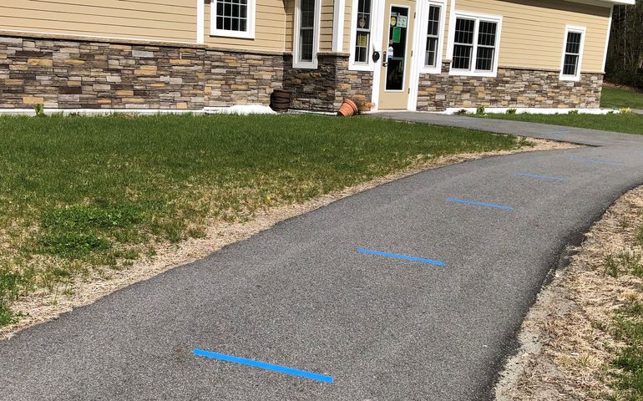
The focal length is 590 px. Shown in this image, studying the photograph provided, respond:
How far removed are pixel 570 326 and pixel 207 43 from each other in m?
13.2

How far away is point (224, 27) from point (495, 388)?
14077 millimetres

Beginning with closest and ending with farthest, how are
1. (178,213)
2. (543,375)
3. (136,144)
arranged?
(543,375)
(178,213)
(136,144)

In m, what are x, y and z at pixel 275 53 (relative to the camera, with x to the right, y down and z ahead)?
(-1.29, -4.16, 16.69)

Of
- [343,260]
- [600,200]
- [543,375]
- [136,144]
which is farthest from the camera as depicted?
[136,144]

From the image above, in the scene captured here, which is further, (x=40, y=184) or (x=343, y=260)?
(x=40, y=184)

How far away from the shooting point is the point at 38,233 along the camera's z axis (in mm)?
5367

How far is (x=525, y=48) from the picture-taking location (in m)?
20.8

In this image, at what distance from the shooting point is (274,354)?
3.58 metres

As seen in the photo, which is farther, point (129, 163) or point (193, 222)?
point (129, 163)

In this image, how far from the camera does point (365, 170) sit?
29.1 ft

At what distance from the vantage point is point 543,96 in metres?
22.0

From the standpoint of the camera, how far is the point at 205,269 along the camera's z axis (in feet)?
16.2

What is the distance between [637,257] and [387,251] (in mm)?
2285

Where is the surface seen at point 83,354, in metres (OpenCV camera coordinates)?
(-1.41, 0.91, 3.48)

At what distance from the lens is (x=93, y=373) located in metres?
3.27

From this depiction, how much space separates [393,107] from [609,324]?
13859 mm

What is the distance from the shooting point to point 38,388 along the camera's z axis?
10.2 ft

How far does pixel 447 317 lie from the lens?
13.7ft

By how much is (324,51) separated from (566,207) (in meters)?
10.0

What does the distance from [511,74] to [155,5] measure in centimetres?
1265

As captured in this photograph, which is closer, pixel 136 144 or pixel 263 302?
pixel 263 302

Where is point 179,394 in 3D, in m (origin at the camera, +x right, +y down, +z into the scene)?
(-0.75, 1.03, 3.12)
